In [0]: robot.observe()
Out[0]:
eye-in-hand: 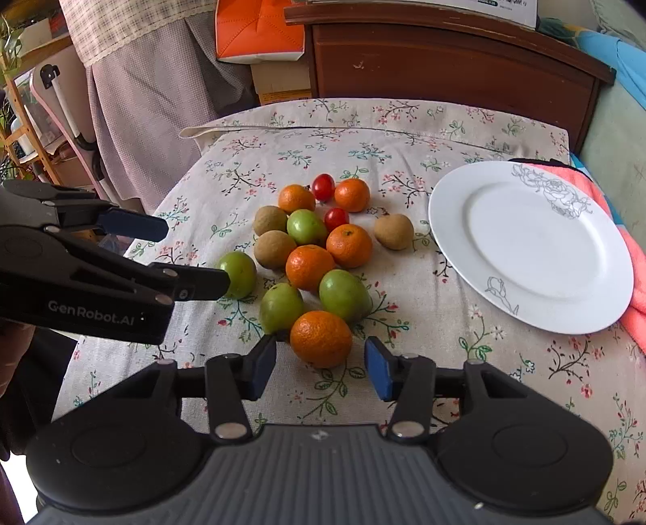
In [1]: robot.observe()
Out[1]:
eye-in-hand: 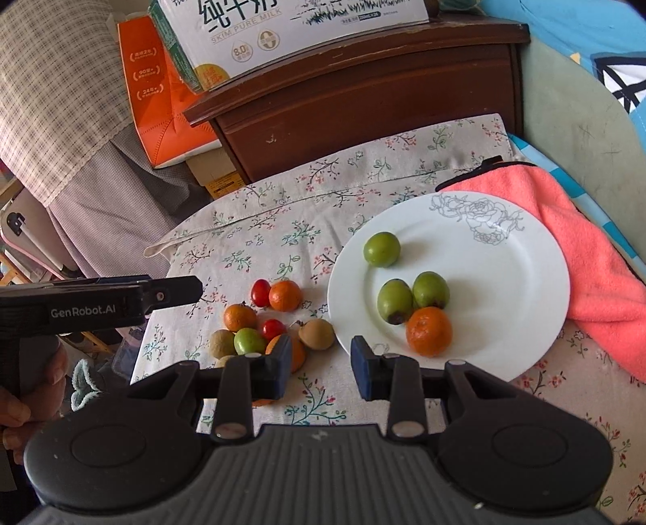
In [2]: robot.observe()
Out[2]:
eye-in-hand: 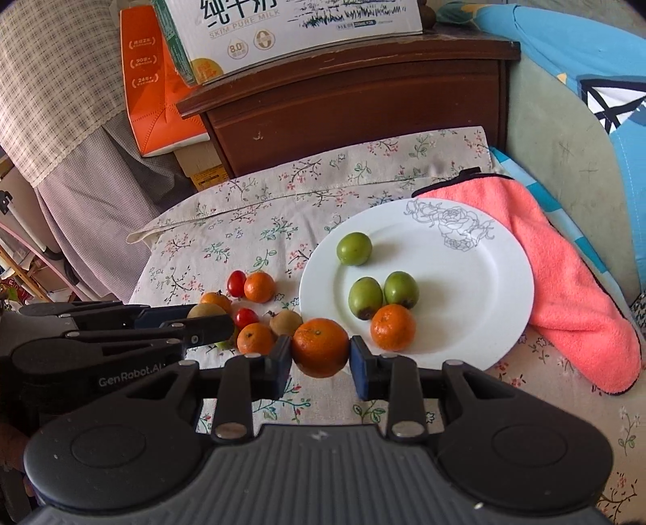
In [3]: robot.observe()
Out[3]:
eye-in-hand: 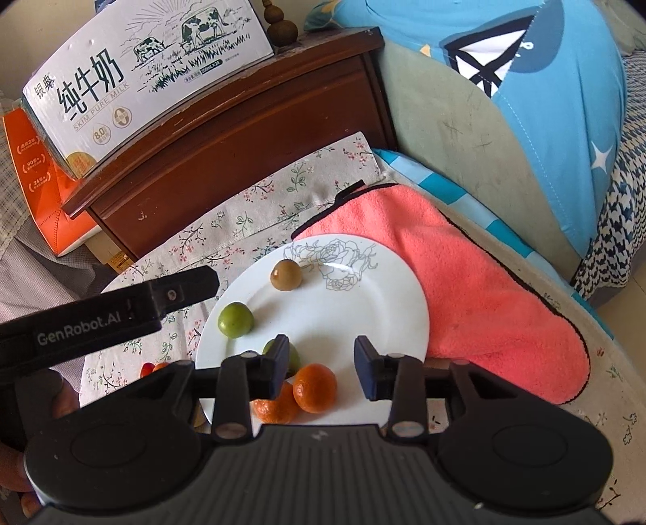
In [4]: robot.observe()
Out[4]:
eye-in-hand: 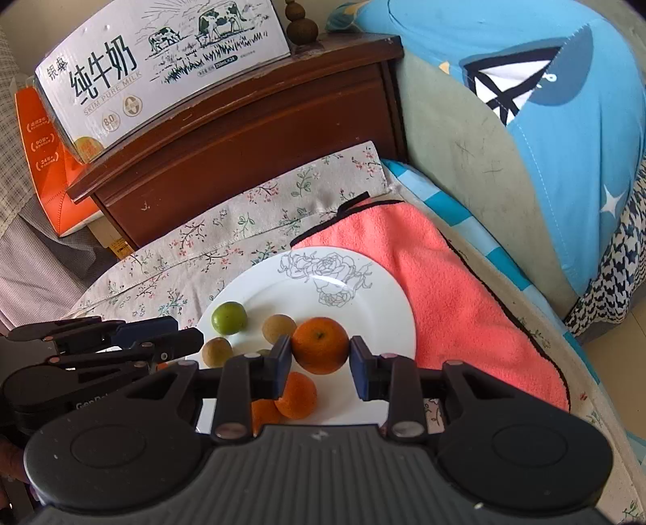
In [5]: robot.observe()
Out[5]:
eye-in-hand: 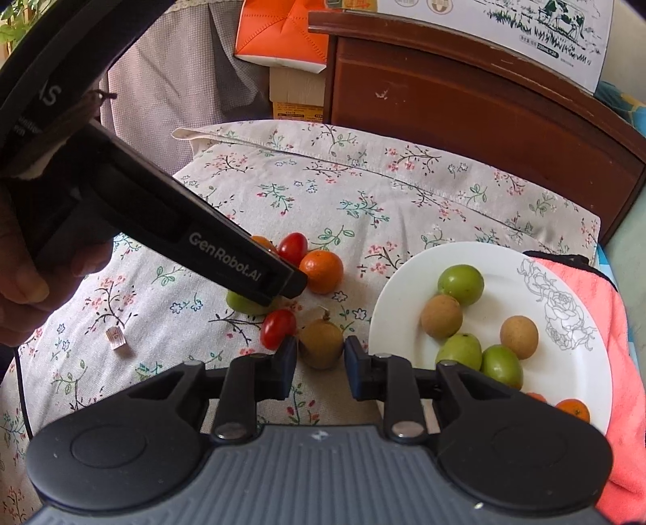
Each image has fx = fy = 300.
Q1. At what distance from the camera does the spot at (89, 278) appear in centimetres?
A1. 19.9 cm

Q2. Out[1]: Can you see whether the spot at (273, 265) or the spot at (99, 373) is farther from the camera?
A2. the spot at (99, 373)

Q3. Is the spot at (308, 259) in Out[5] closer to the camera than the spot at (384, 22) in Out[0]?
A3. yes

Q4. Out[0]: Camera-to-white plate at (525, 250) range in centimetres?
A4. 19.8 cm

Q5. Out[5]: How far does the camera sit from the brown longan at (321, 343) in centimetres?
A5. 13.3 cm

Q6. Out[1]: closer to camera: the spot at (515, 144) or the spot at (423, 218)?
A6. the spot at (423, 218)

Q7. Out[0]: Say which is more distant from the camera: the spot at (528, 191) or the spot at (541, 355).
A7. the spot at (528, 191)

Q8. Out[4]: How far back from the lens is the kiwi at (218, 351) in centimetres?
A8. 23.3 cm

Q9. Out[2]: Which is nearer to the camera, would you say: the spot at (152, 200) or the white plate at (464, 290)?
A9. the white plate at (464, 290)

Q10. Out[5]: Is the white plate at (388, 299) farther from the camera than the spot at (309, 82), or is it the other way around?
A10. the spot at (309, 82)

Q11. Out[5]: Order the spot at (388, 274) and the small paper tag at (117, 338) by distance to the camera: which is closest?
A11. the small paper tag at (117, 338)

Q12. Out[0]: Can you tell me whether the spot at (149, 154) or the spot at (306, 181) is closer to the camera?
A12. the spot at (306, 181)

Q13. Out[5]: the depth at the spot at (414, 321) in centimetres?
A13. 18.3 cm

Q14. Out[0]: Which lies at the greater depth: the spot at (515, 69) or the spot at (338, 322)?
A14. the spot at (515, 69)

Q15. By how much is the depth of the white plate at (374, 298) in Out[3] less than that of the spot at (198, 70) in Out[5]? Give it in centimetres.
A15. 15.5 cm

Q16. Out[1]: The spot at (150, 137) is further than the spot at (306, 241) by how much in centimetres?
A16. 12.8 cm

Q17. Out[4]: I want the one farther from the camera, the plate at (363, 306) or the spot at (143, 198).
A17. the spot at (143, 198)

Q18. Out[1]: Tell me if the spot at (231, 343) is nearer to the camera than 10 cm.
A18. no

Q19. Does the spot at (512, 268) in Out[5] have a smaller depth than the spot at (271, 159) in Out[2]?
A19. yes

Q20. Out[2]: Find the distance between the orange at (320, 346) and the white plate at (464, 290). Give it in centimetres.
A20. 15.5 cm

